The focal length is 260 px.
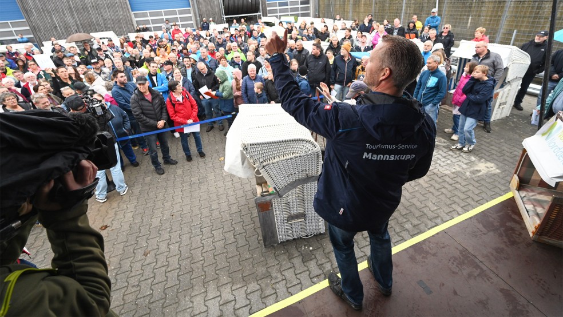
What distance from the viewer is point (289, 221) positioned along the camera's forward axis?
11.5 feet

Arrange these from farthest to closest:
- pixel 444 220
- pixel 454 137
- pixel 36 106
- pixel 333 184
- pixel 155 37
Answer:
pixel 155 37, pixel 454 137, pixel 36 106, pixel 444 220, pixel 333 184

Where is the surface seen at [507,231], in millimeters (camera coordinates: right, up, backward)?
(2877, -927, -3305)

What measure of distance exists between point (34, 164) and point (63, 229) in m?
0.39

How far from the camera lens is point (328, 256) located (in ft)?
11.4

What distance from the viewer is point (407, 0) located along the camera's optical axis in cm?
1409

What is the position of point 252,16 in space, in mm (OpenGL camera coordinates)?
(-2538, 12436, -22828)

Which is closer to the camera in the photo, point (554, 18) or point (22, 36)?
point (554, 18)

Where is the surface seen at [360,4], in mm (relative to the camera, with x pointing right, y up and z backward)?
(5554, 10808, -18219)

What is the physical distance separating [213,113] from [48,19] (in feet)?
60.6

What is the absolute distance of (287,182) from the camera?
10.2ft

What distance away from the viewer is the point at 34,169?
104cm

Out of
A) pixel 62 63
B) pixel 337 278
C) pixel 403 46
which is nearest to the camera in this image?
pixel 403 46

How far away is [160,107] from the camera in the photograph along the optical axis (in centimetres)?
555

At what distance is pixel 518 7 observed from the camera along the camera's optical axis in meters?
8.98

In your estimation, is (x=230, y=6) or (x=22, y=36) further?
(x=230, y=6)

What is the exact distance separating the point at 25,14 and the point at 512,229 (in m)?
26.3

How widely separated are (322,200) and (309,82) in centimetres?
607

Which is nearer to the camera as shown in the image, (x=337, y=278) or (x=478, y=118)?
(x=337, y=278)

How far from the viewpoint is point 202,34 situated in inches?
656

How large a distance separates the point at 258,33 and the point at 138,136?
1157 cm

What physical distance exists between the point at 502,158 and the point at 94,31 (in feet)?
81.0

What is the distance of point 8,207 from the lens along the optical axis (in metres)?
0.98
